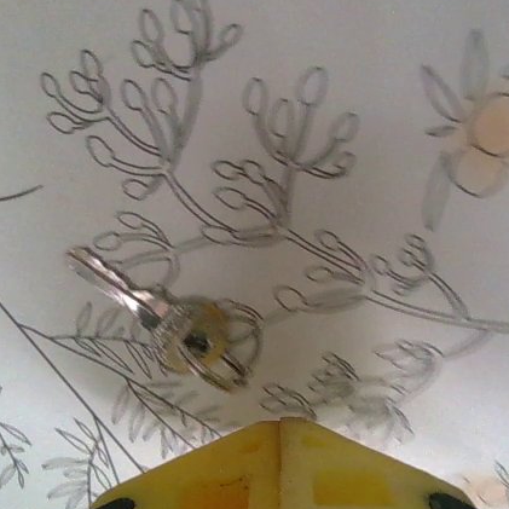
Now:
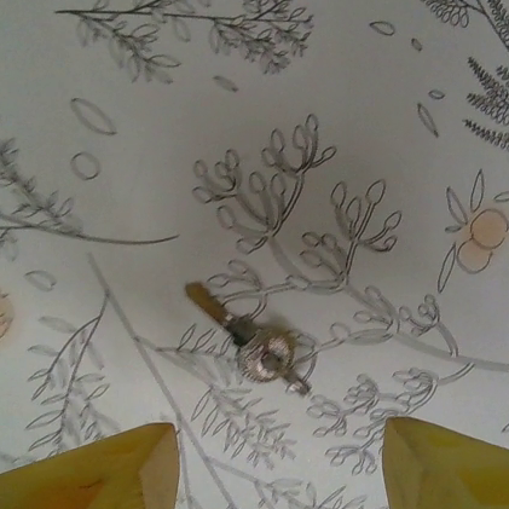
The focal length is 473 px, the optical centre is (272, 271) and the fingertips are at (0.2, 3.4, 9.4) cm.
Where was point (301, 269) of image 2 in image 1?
[219, 214]
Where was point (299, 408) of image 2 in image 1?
[248, 401]
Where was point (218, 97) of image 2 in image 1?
out of view
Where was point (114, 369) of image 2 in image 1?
[3, 366]
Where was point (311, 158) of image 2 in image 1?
[205, 48]
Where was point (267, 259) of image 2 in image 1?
[169, 205]
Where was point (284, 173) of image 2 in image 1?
[170, 75]
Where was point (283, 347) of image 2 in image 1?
[210, 325]
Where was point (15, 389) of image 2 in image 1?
out of view
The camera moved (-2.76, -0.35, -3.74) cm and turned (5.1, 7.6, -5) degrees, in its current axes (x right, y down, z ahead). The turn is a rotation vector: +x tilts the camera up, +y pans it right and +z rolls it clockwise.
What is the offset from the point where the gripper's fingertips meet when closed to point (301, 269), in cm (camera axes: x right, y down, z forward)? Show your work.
Same point in image 1: (219, 214)
Lens distortion: small
With the camera's turn undone = (219, 214) rotated by (-5.1, -7.6, 5) degrees = (158, 248)
Parallax in x = 158 - 301 = -143 px
Pixels from centre = 158 - 272 = -114 px
Depth = (focal length * move right - pixels from centre * move ahead) / parallax = (473 * (-2.76) - (-114) * (-3.74)) / (-143) = (-1305.48 - 426.36) / (-143) = -1731.84 / (-143) = 12.1 cm
Right of the camera = (x - centre x) * depth / focal length = (301 - 272) * 12.1 / 473 = 0.7 cm
Down from the camera = (y - centre y) * depth / focal length = (269 - 271) * 12.1 / 473 = -0.1 cm
From the fingertips = (right, down, depth) - fingertips = (0.7, -0.1, 12.1) - (0.2, 3.4, 9.4) = (0.5, -3.5, 2.7) cm
Between the fingers? no
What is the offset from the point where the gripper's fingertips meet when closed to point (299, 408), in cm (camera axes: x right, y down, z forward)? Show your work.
Same point in image 1: (248, 401)
Lens distortion: small
With the camera's turn undone = (248, 401) rotated by (-5.1, -7.6, 5) degrees = (169, 445)
Parallax in x = 169 - 299 = -130 px
Pixels from centre = 169 - 272 = -103 px
Depth = (focal length * move right - pixels from centre * move ahead) / parallax = (473 * (-2.76) - (-103) * (-3.74)) / (-130) = (-1305.48 - 385.22) / (-130) = -1690.7 / (-130) = 13.0 cm
Right of the camera = (x - centre x) * depth / focal length = (299 - 272) * 13.0 / 473 = 0.7 cm
Down from the camera = (y - centre y) * depth / focal length = (408 - 271) * 13.0 / 473 = 3.8 cm
From the fingertips = (right, down, depth) - fingertips = (0.7, 3.8, 13.0) - (0.2, 3.4, 9.4) = (0.5, 0.4, 3.6) cm
Between the fingers? no
